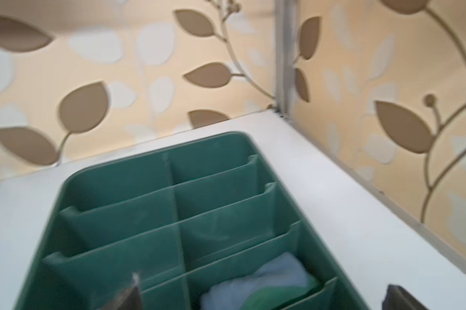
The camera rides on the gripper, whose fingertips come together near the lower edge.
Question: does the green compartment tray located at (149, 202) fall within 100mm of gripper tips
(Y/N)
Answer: N

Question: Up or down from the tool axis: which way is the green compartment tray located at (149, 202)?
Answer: down

